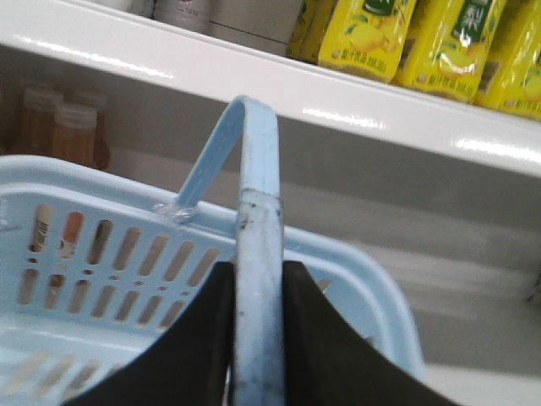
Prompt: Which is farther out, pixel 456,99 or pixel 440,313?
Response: pixel 440,313

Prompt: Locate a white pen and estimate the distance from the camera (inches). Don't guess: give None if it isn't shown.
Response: None

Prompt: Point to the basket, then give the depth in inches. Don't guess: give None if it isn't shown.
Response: 101,279, 11.4 inches

